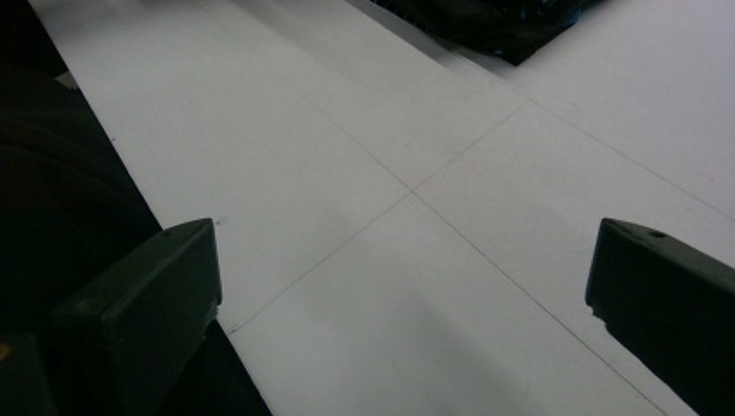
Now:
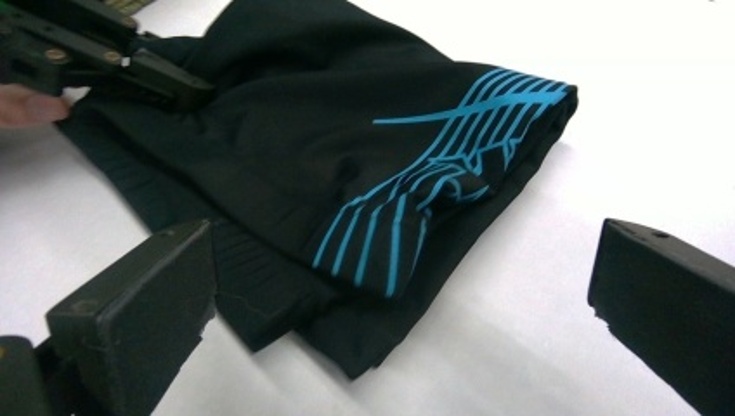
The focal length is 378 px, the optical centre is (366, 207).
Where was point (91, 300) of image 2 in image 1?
on the gripper
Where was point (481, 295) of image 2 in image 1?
[587, 44]
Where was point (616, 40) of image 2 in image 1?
out of view
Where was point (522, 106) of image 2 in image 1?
out of view
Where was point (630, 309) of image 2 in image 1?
on the gripper
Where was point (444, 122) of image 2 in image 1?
out of view
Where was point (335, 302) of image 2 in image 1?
[498, 23]
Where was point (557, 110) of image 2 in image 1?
out of view
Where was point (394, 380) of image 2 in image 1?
[528, 75]
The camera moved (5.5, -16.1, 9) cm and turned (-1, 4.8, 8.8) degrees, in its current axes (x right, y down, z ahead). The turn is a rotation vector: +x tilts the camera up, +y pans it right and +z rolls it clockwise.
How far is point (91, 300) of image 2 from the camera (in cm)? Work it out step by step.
In image 1: it moves with the camera, so can't triangulate
Estimated depth ≈ 5.7 cm
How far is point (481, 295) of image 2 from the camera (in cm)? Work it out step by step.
In image 1: (587, 44)
Lens distortion: small
Corrected for the turn = (587, 44) rotated by (1, -4.8, -8.8) degrees = (522, 14)
Disparity in y = 14 − 295 = -281 px
Pixels from centre = 14 − 207 = -193 px
Depth = (focal length × move down − pixels from centre × move ahead) / disparity = (378 × (-16.1) − (-193) × 9) / (-281) = (-6085.8 − (-1737)) / (-281) = -4348.8 / (-281) = 15.5 cm
